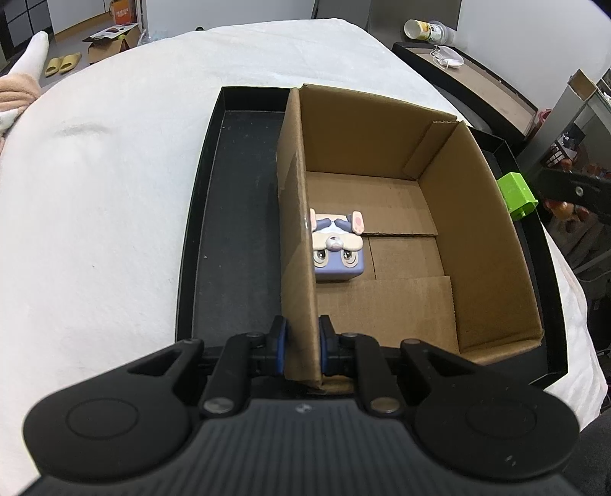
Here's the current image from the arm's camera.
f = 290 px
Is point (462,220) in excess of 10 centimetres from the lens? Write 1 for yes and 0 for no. 1
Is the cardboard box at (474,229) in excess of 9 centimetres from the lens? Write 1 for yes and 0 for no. 1
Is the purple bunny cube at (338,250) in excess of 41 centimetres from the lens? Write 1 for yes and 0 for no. 0
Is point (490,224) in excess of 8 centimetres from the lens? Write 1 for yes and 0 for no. 1
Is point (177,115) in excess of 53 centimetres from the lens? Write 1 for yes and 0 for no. 0
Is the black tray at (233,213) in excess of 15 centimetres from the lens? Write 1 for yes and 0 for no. 1
